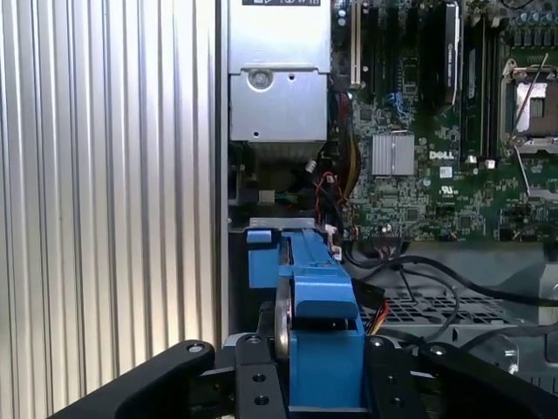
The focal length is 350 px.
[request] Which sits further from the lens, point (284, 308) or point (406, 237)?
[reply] point (406, 237)
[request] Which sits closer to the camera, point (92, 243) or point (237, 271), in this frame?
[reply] point (237, 271)
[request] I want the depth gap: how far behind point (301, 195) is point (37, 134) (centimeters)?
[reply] 6.8
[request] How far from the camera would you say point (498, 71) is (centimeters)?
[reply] 35.8
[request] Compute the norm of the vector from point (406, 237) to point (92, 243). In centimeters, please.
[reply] 35.4
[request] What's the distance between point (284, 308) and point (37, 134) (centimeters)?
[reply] 40.5
